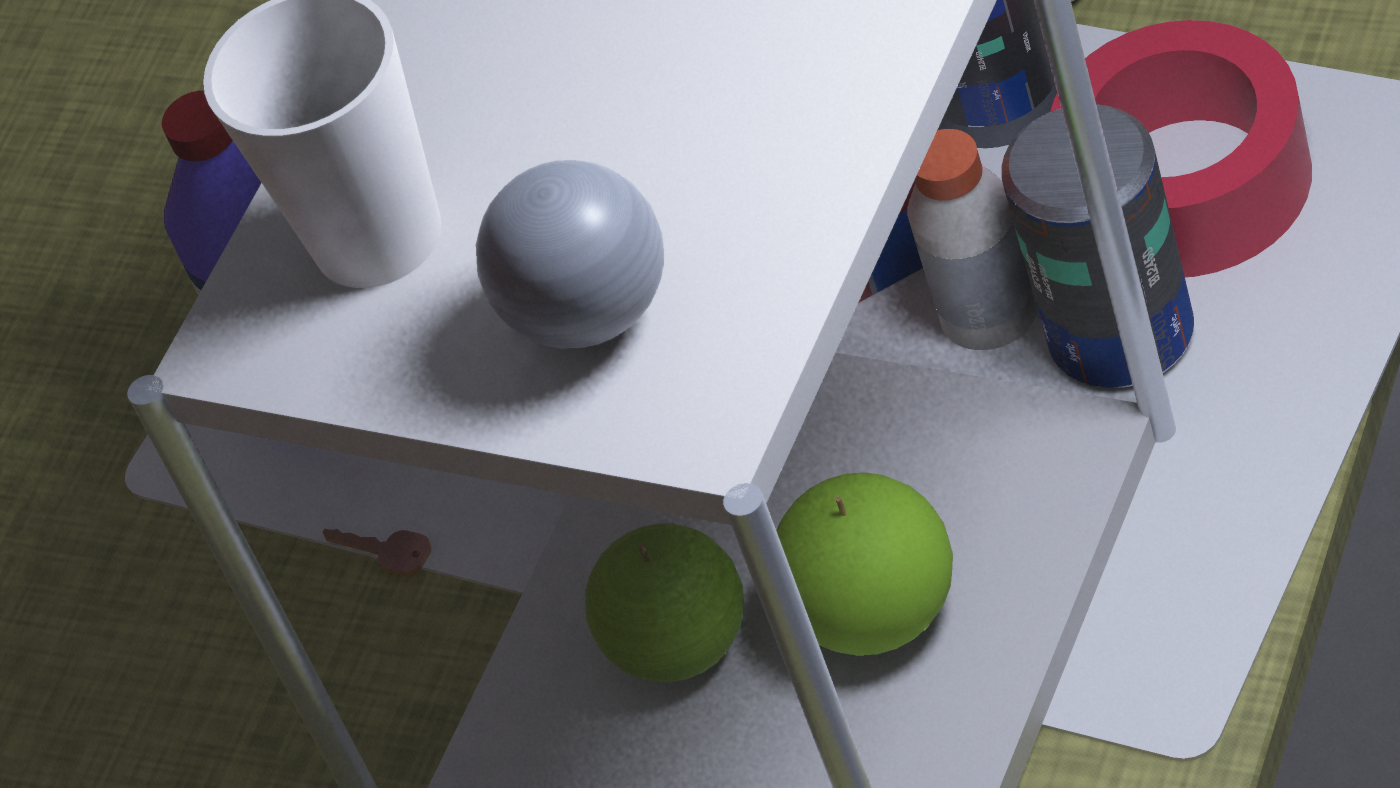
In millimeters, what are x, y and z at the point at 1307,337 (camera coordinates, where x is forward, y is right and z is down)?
(1902, 267, -25)

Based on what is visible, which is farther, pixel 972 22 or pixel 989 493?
pixel 989 493

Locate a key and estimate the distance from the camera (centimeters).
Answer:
[389,551], 194.5 centimeters

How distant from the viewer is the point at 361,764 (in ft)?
5.80

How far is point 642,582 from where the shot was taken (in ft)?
5.92

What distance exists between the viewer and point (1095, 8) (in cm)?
205.9

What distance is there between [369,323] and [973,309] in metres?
0.42

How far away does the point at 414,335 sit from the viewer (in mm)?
1568

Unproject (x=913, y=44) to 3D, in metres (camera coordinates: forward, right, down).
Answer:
(1.599, 0.079, -0.129)

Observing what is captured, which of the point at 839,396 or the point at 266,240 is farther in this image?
the point at 839,396

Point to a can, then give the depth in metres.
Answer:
(1074, 249), 1.833 metres

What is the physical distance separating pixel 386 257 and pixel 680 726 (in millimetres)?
335

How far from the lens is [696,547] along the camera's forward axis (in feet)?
5.95

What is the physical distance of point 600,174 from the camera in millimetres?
1513

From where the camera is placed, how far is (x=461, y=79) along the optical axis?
164.4 cm

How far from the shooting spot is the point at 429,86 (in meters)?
1.65

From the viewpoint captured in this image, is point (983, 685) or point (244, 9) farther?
point (244, 9)

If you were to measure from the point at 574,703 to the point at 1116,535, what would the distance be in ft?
0.80

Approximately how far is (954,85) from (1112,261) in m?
0.21
